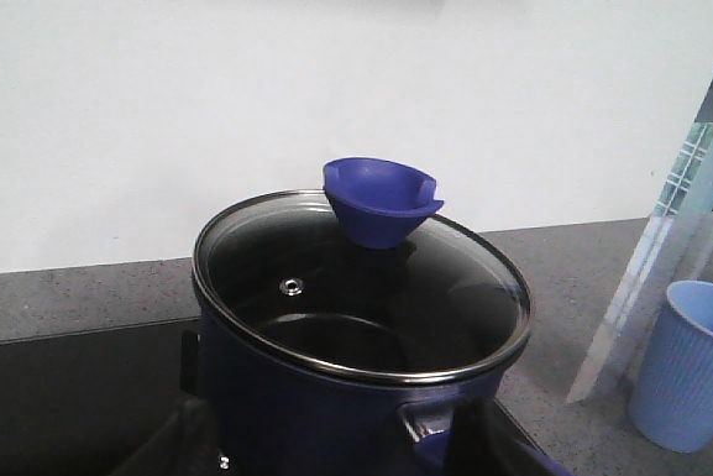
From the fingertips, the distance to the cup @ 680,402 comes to 38.9 centimetres.
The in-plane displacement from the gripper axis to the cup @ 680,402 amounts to 23.9 centimetres right and 15.9 centimetres down.
